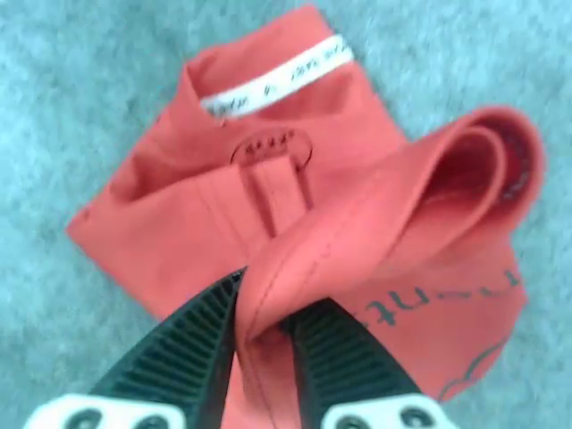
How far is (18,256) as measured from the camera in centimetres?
18.2

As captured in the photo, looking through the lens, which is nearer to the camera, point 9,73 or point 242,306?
point 242,306

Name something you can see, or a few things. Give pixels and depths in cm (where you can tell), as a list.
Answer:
- red fabric shirt (224,206)
- white neck label (273,76): 17.0 cm

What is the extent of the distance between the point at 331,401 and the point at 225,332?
0.112 ft

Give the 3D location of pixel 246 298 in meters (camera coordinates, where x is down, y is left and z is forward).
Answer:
(0.023, 0.014, 0.112)

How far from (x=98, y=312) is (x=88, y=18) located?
0.128m

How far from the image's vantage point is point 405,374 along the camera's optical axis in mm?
87

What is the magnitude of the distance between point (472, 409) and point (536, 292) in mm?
69

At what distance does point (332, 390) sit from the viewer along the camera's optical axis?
8.4 cm

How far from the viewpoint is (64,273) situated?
7.26 inches

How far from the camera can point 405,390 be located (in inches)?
3.25

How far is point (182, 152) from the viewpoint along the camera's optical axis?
0.169 m

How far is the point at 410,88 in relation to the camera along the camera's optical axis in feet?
0.580

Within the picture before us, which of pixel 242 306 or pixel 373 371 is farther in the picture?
pixel 242 306

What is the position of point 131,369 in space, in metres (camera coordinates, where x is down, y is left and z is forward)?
(0.032, 0.034, 0.085)

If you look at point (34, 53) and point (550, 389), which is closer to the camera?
point (34, 53)

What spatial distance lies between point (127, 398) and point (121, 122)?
0.419 feet

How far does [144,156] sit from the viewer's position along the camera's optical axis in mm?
169
